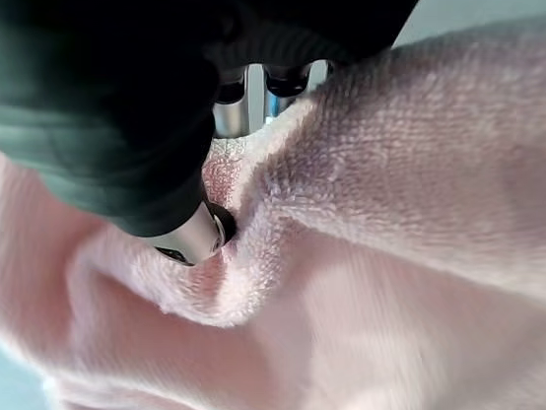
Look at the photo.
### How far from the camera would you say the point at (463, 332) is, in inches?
6.0 in

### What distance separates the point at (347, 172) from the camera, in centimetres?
12.7 cm

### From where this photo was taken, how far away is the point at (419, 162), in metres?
0.122 m

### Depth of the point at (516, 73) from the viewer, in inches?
4.0 in

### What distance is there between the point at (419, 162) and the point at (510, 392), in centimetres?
13.4 cm

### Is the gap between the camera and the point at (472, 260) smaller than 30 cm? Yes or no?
yes

